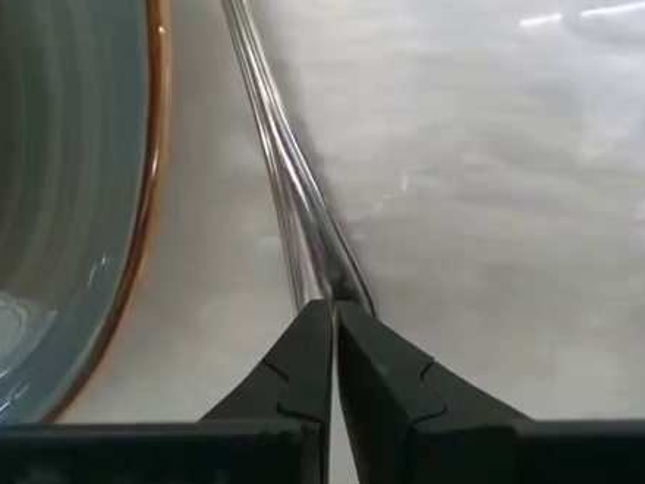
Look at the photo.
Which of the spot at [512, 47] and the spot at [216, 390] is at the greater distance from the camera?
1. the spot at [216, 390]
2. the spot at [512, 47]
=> 1
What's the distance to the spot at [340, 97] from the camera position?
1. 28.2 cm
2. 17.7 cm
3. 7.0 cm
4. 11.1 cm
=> 4
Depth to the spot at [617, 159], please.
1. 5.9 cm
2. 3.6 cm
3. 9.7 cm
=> 3
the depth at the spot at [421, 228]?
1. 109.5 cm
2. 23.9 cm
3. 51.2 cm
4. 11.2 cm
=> 4
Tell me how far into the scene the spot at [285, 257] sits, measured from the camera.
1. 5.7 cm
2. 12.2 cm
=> 2
